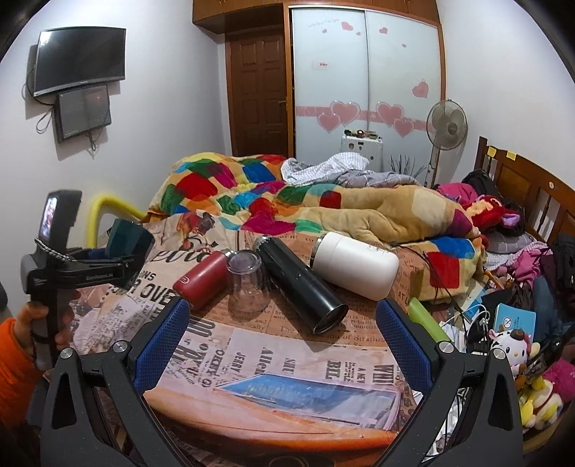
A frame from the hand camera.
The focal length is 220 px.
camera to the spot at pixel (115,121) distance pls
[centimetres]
106 cm
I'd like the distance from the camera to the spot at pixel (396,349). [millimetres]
84 mm
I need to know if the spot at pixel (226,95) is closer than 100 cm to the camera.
Nope
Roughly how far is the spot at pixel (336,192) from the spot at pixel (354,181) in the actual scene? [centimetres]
9 cm
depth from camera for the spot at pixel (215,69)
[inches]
84 in
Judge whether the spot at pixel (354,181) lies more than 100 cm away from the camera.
Nope
